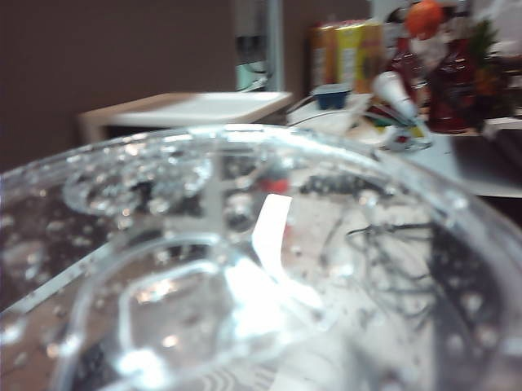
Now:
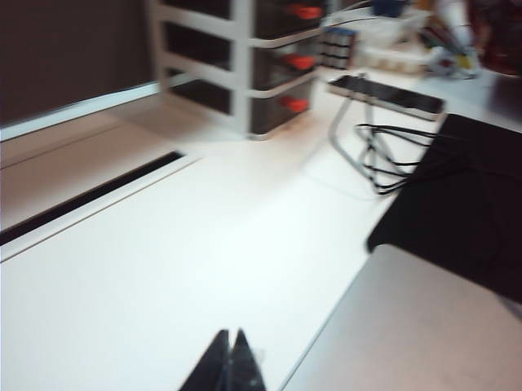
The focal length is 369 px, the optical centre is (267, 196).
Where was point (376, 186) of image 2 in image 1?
[407, 317]
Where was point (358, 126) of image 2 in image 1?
[348, 235]
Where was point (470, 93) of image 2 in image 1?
[435, 161]
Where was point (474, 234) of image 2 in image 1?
out of view
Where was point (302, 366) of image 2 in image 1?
out of view
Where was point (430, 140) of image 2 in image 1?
[428, 231]
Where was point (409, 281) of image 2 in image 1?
out of view
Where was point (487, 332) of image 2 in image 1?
out of view
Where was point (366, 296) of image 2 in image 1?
out of view
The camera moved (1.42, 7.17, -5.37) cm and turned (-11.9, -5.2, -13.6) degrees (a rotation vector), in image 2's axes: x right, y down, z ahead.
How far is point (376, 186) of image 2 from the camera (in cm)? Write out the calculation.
Match in image 1: (407, 317)
Lens distortion: small
Without the rotation = (407, 317) rotated by (11.9, 5.2, 13.6) degrees = (414, 272)
Parallax in y = 272 - 186 = 86 px
Pixels from centre = 272 - 196 = 76 px
Depth = (focal length * move down - pixels from centre * move ahead) / parallax = (369 * 7.17 - 76 * (-5.37)) / 86 = (2645.73 - (-408.12)) / 86 = 3053.85 / 86 = 35.5 cm
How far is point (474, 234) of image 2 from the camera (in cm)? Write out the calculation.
Match in image 1: out of view, so can't triangulate
Estimated depth ~ 30.9 cm
